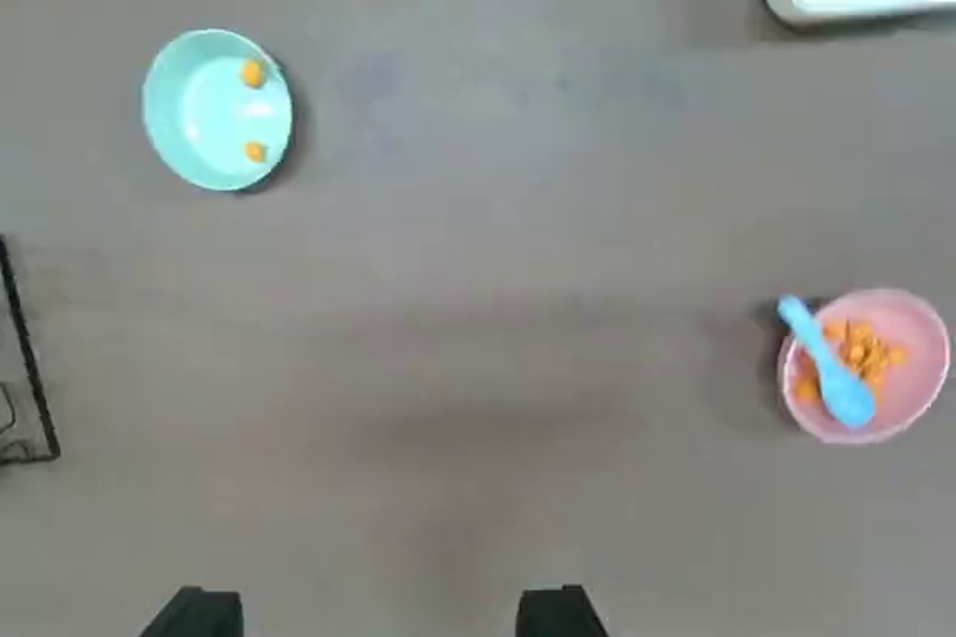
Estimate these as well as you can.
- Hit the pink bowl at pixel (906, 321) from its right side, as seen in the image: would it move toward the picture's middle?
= yes
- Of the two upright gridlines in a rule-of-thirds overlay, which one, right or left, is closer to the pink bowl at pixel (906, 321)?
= right
